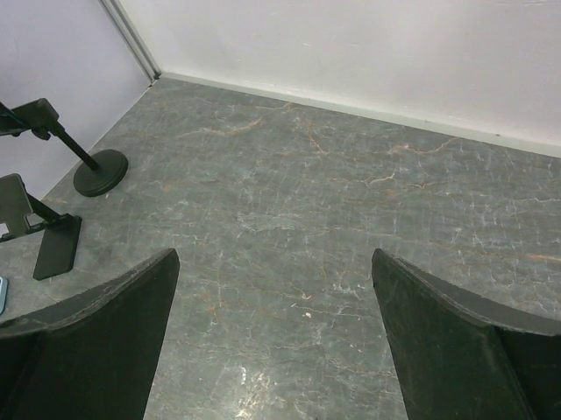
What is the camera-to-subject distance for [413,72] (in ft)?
1.708

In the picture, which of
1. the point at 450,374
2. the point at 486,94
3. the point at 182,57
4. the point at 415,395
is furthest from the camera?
the point at 182,57

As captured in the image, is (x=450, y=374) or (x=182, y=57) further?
(x=182, y=57)

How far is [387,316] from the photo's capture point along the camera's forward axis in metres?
0.129

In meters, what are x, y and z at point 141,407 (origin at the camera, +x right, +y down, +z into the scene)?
(-0.045, 0.064, 0.111)

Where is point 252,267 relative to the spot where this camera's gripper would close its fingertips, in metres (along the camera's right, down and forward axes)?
(-0.035, 0.060, 0.343)

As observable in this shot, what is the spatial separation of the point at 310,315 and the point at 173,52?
2.218 feet

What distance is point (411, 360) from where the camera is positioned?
10.7cm

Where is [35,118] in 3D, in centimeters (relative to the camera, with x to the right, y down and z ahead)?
(-38.0, -14.4, 53.0)

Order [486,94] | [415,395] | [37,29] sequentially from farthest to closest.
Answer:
[37,29]
[486,94]
[415,395]

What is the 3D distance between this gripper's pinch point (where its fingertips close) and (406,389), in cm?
6.9

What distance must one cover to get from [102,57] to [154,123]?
21.7cm

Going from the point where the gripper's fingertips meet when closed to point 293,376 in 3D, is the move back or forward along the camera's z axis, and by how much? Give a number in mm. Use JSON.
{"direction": "forward", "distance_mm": 251}

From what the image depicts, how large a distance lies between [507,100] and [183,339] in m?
0.560

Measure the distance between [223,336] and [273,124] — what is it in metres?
0.387

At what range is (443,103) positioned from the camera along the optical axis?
0.537 meters

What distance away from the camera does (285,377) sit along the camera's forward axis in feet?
1.317

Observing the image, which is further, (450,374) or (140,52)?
(140,52)

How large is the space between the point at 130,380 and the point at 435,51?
1.760 feet

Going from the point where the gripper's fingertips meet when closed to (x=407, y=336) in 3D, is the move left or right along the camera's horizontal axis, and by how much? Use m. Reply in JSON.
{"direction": "right", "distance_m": 0.043}

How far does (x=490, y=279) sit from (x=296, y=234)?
0.251m

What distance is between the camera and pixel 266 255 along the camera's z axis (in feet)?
1.628

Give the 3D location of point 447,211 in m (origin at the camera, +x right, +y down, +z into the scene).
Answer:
(0.230, 0.001, 0.466)

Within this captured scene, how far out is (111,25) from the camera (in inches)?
30.36

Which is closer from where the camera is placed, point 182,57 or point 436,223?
point 436,223

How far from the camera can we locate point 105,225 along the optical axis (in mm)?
609

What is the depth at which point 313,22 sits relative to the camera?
1.778 feet
